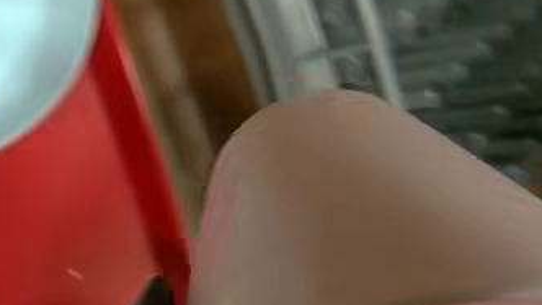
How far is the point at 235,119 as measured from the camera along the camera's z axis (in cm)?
34.8

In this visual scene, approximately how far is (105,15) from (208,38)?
8.8cm

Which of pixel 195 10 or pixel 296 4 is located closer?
pixel 296 4

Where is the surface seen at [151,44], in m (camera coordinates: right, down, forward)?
(-0.070, -0.063, 0.298)

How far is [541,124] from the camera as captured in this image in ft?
1.797

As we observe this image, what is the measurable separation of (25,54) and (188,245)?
0.133 m

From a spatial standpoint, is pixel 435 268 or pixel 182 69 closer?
pixel 435 268

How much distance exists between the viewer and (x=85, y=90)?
262mm

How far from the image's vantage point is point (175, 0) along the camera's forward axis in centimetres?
31.4

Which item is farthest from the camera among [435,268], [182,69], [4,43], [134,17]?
[182,69]

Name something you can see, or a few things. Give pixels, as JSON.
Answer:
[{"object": "pink cup", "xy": [386, 247]}]

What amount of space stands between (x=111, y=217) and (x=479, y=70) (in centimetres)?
30.3

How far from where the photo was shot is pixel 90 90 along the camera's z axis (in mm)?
264

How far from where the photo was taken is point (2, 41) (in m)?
0.226

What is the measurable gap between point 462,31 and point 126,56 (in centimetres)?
35.5

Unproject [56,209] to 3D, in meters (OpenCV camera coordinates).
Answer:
(-0.105, 0.028, 0.248)

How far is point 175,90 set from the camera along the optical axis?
0.310m

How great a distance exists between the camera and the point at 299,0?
0.299 meters
